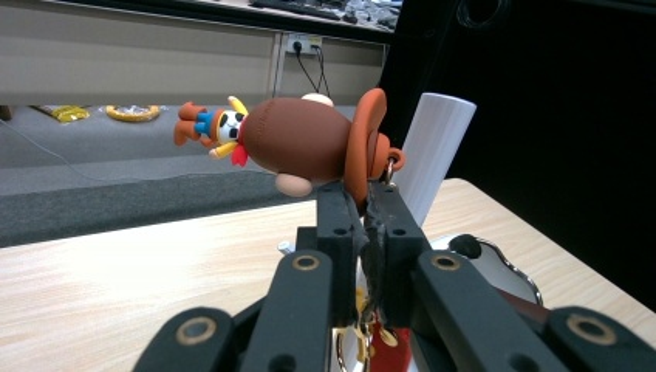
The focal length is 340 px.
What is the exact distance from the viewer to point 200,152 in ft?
5.942

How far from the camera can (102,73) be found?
4.106 ft

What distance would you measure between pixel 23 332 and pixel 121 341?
75 millimetres

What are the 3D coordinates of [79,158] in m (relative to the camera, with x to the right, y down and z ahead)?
(-1.130, -0.121, 1.521)

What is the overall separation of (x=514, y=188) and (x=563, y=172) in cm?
15.5

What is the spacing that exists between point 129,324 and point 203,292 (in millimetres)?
67

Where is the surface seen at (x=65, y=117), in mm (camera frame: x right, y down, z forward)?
(-1412, -369, 1798)

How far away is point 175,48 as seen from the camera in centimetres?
130.8

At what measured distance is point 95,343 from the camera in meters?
0.273

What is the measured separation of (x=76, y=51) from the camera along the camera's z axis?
1.180m

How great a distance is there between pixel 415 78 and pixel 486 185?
1.673 feet

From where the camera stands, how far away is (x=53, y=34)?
3.696 feet

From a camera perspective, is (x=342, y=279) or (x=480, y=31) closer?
(x=342, y=279)

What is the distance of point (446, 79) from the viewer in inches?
50.44

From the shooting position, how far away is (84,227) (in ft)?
3.922

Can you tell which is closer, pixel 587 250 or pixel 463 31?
pixel 587 250

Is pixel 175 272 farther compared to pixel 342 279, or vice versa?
pixel 175 272

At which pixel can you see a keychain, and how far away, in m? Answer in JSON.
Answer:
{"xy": [310, 143], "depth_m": 0.093}
